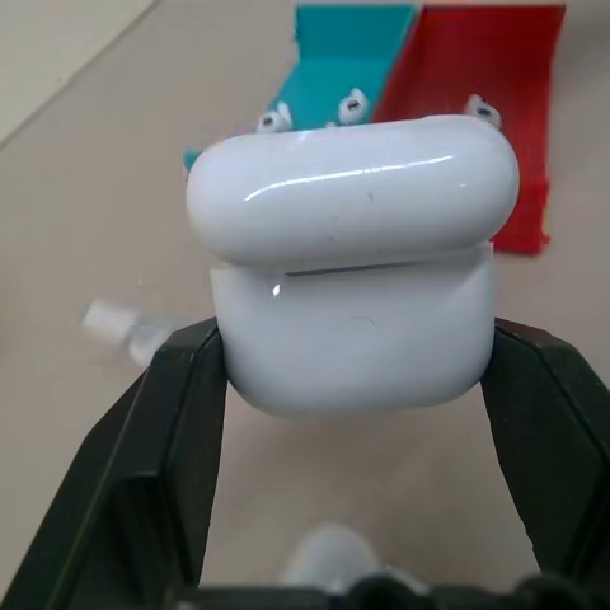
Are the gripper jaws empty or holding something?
They're holding a glossy white case.
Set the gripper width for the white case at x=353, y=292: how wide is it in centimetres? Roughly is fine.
5 centimeters
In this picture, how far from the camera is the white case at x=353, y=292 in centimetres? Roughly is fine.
8 centimeters
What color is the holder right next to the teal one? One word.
Red
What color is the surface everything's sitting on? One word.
Beige
